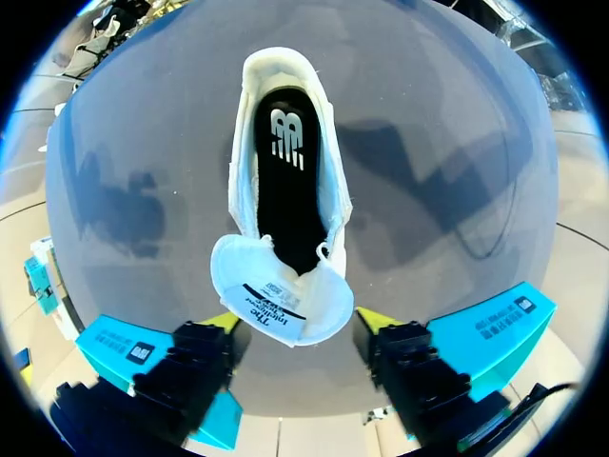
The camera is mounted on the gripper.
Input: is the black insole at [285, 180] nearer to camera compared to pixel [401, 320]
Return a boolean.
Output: true
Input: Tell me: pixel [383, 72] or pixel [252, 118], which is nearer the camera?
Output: pixel [252, 118]
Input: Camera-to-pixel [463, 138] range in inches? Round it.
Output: 8 inches
